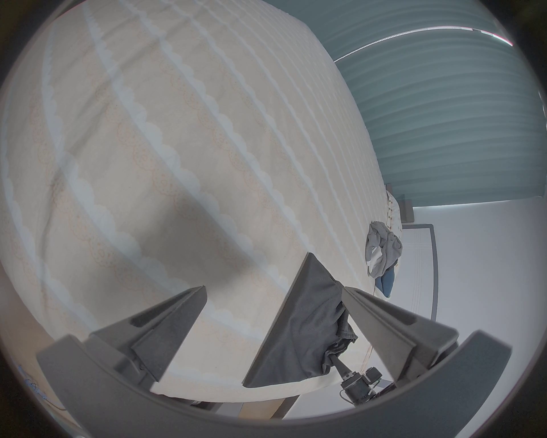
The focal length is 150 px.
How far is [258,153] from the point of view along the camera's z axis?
0.587 feet

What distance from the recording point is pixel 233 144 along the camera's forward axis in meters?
0.156

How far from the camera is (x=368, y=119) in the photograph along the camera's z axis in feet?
3.309

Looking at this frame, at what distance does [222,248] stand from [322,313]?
218 mm

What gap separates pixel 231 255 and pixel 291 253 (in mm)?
94

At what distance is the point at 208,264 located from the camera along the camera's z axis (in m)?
0.131

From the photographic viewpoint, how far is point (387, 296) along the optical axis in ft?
1.922

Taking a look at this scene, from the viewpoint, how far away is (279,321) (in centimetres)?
18.0

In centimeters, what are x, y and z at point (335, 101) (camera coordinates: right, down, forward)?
(23.2, -43.3, 42.6)

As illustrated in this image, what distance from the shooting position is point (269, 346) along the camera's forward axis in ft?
0.529

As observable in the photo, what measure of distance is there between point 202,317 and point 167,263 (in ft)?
0.209

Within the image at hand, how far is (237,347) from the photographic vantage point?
0.458 feet

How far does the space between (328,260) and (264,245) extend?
17.1 centimetres

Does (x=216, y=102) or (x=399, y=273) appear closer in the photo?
(x=216, y=102)

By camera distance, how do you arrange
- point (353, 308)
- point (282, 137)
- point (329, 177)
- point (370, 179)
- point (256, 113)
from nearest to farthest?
point (353, 308) → point (256, 113) → point (282, 137) → point (329, 177) → point (370, 179)

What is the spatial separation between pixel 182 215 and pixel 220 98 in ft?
0.479

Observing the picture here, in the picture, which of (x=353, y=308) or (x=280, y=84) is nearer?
(x=353, y=308)

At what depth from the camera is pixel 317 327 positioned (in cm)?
22.7

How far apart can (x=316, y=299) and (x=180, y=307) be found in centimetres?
22.1

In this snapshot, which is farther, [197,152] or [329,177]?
[329,177]

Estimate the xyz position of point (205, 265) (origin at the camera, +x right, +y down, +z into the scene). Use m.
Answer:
(-0.063, 0.043, 0.129)

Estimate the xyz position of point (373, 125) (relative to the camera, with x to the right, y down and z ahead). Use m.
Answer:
(0.920, -0.845, 1.026)

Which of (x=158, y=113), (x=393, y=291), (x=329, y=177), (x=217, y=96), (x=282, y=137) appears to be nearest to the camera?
(x=158, y=113)
